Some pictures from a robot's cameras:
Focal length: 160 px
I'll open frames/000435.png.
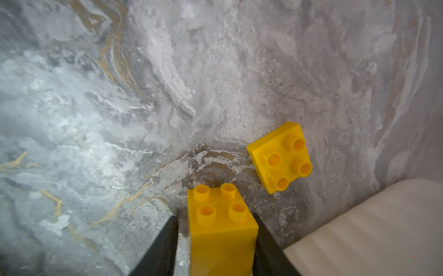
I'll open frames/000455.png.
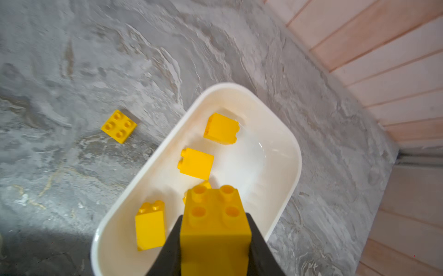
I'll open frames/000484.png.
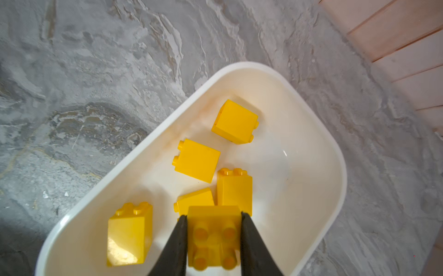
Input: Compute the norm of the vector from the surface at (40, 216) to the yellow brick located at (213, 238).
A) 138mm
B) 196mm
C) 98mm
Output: B) 196mm
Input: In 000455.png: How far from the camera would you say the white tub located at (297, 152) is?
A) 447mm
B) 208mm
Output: B) 208mm
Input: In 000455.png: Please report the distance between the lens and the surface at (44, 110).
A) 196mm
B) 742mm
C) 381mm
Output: A) 196mm
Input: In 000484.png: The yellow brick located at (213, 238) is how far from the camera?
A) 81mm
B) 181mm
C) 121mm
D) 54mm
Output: A) 81mm
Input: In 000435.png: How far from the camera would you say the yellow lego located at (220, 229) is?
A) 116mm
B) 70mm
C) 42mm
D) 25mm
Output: B) 70mm
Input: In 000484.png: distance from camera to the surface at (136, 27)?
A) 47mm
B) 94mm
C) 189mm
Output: C) 189mm
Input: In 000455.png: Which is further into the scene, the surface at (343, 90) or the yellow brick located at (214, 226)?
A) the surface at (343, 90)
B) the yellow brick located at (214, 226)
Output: A) the surface at (343, 90)
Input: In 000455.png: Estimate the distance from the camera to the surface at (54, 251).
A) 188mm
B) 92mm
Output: A) 188mm
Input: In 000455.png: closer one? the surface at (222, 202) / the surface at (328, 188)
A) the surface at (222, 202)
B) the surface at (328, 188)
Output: A) the surface at (222, 202)
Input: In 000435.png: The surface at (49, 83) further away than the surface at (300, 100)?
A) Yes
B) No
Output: B) No
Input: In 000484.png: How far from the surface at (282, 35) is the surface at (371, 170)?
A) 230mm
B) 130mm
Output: A) 230mm
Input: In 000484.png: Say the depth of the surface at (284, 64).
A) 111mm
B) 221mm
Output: B) 221mm
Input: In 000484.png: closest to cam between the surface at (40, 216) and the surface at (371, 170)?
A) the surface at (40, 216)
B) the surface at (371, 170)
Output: A) the surface at (40, 216)
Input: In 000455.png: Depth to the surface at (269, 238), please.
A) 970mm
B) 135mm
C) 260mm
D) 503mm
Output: C) 260mm
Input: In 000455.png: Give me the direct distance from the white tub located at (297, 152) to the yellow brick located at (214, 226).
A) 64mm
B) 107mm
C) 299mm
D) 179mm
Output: D) 179mm
